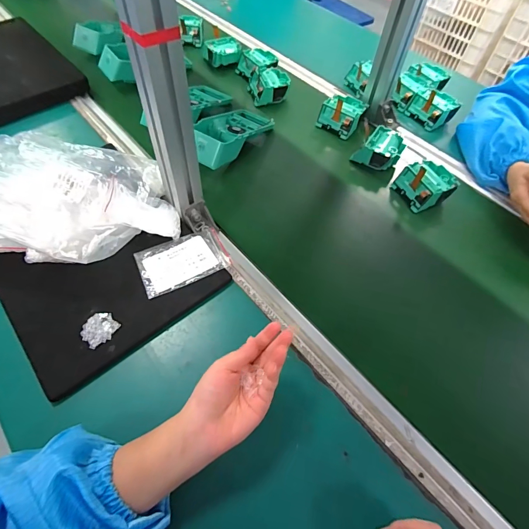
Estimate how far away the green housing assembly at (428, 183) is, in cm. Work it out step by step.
Edge pixels: (411, 211), (452, 174)
True size ≈ 9.4 cm
Apparent size = √((452 - 411)² + (211 - 174)²) = 55 px
Focal length ≈ 340 px
Distance = focal length · true size / apparent size = 340 · 9.4 / 55 = 58.1 cm
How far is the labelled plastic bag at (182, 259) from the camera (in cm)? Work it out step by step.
Edge pixels: (142, 282), (223, 252)
True size ≈ 12.0 cm
Apparent size = √((223 - 142)² + (282 - 252)²) = 86 px
Distance = focal length · true size / apparent size = 340 · 12.0 / 86 = 47.4 cm
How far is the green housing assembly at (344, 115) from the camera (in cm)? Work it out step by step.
Edge pixels: (359, 99), (339, 138)
True size ≈ 8.6 cm
Apparent size = √((359 - 339)² + (138 - 99)²) = 44 px
Distance = focal length · true size / apparent size = 340 · 8.6 / 44 = 66.5 cm
